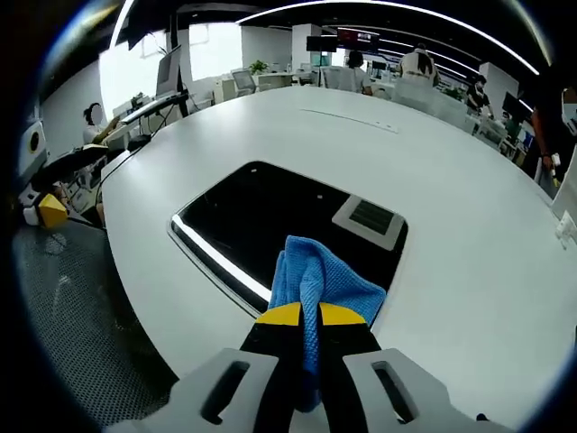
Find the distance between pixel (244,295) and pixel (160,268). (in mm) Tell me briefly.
About 99 mm.
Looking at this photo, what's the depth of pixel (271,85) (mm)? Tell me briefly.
3390 mm, roughly.
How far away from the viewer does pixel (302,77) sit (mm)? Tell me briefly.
I'd estimate 3359 mm.
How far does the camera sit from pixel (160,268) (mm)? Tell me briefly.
Roughly 146 mm from the viewpoint.
